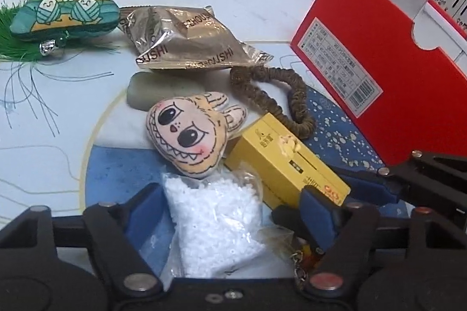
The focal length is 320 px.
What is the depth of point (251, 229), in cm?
15.7
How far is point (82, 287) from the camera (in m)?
0.053
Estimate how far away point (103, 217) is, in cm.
9.0
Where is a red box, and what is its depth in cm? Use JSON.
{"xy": [398, 64], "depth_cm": 24.0}
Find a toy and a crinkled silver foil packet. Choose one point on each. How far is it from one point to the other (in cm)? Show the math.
Toy: at (190, 129), depth ≈ 17.6 cm
Crinkled silver foil packet: at (171, 37), depth ≈ 19.6 cm
Difference in the image plane ≈ 6.0 cm
Depth difference = 19.6 - 17.6 = 2.0 cm
Distance = √(difference in the image plane² + depth difference²) = √(6.0² + 2.0²) = 6.3 cm
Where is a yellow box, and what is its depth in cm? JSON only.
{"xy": [284, 164], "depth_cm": 17.8}
